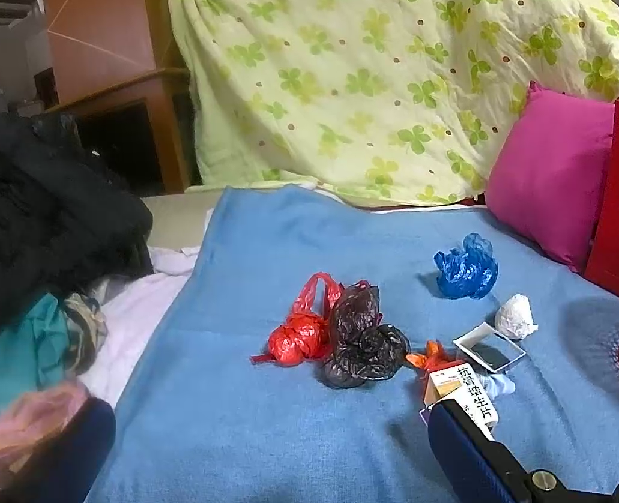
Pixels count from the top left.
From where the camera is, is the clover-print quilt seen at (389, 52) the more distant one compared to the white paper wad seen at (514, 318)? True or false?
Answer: True
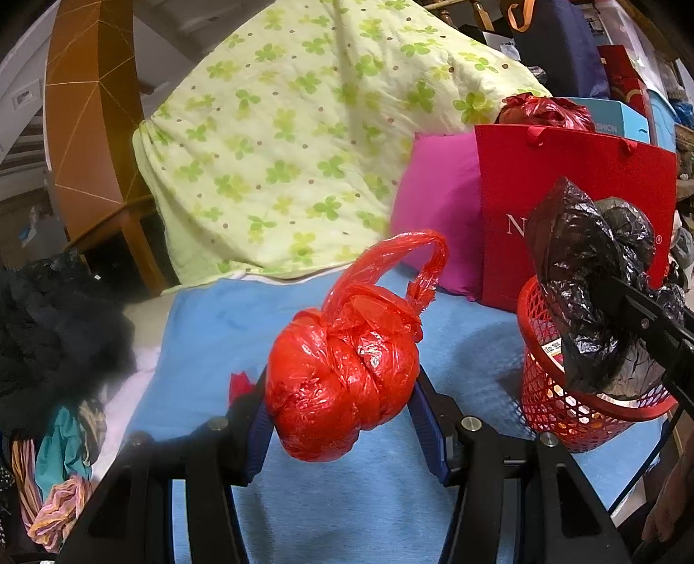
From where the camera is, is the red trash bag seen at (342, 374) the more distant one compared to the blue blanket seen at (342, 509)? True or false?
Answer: False
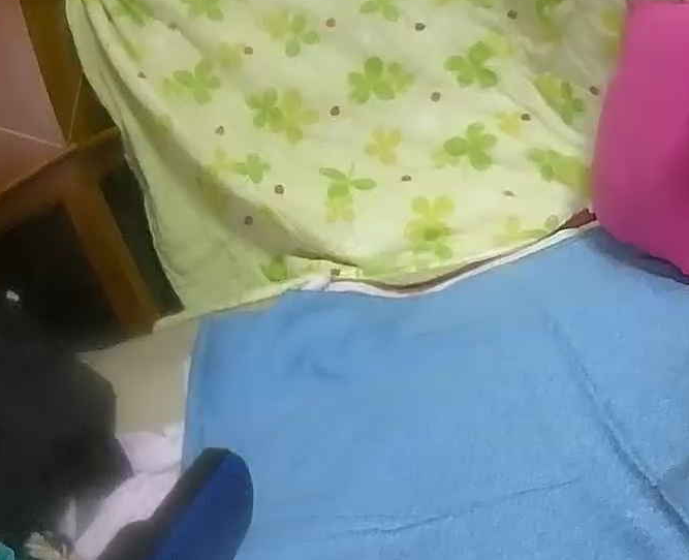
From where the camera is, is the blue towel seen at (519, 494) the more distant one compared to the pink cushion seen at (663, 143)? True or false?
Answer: False
